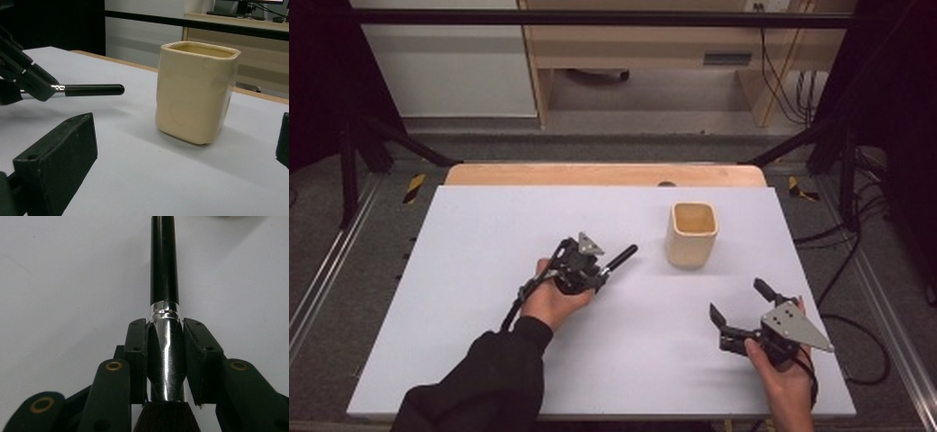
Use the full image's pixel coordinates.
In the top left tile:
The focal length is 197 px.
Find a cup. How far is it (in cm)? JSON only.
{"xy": [197, 92], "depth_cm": 20.5}
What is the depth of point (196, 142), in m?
0.232
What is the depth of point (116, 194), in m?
0.170
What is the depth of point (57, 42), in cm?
131.4
